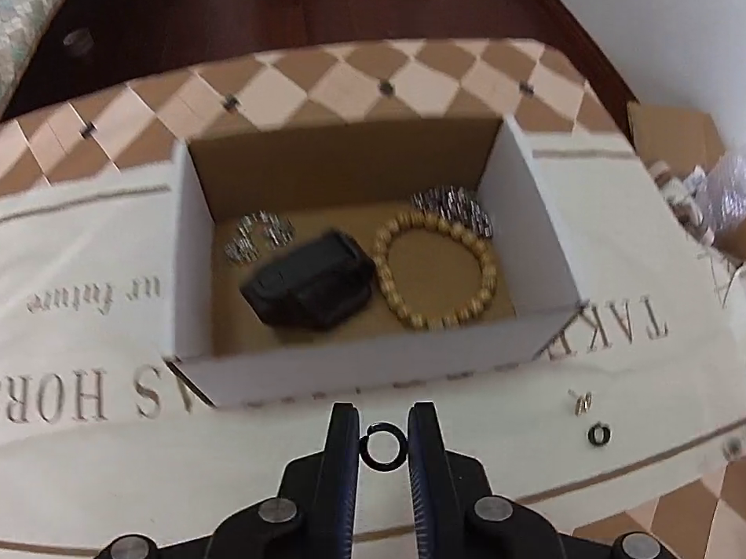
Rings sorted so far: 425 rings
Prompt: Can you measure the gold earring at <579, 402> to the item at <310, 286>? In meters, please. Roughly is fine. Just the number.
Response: 0.16

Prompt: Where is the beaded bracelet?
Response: Inside the open box

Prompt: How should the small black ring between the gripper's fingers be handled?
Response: Grip it gently so it doesn't slip

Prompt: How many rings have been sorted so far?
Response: 425 rings

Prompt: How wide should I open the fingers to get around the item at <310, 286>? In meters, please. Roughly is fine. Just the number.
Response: 0.06

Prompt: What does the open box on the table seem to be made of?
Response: It seems to be made of cardboard.

